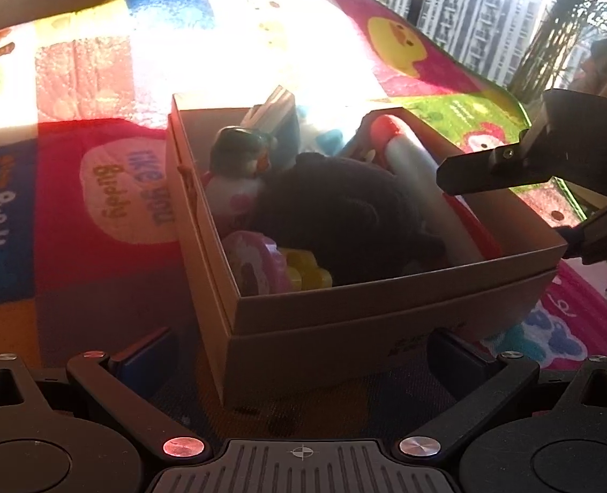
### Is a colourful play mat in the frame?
yes

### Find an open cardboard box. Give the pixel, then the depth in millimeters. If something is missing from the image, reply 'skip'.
(385, 303), 148 mm

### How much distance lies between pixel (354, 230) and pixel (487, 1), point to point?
2708 mm

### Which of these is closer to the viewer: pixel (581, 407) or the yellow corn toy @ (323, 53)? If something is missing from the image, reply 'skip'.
skip

